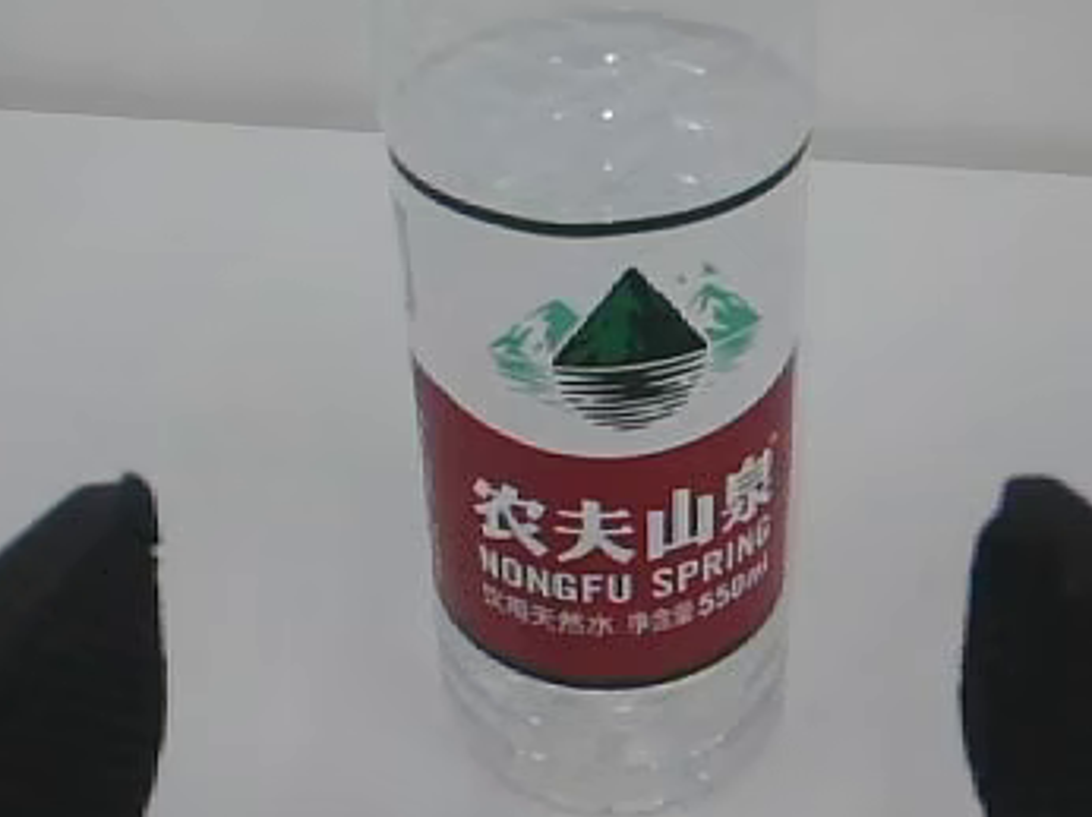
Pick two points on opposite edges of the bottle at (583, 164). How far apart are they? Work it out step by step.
Real size ≈ 5.7 cm
Edges: (392, 164), (803, 164)
Size in pixels = 803 − 392 = 411 px
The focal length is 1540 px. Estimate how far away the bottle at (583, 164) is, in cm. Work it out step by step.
Depth = focal length × real size / size in pixels = 1540 × 5.7 / 411 = 21.4 cm
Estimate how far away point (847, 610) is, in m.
0.31
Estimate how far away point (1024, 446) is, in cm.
35.1
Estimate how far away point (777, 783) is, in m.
0.28
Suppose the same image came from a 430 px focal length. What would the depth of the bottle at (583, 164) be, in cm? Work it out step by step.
Depth = focal length × real size / size in pixels = 430 × 5.7 / 411 = 6.0 cm
